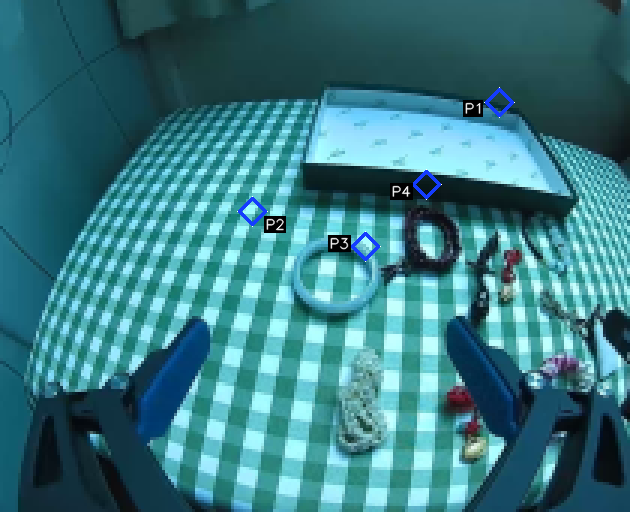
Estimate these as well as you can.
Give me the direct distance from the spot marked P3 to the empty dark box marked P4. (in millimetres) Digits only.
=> 93
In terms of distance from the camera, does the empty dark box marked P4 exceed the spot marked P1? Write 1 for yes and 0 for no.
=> 0
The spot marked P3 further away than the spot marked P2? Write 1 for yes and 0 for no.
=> 0
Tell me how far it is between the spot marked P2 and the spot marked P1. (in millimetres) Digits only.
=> 665
